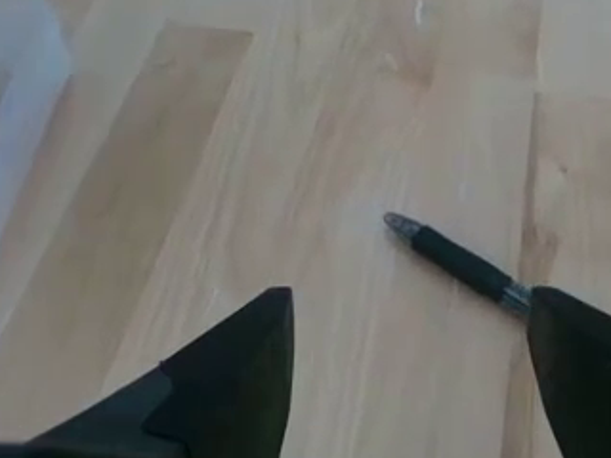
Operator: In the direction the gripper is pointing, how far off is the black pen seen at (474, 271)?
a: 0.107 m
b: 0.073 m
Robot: a
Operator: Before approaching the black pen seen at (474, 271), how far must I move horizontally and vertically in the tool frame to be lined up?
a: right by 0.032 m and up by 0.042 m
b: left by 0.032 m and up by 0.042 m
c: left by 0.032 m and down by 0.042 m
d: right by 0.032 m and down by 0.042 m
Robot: d
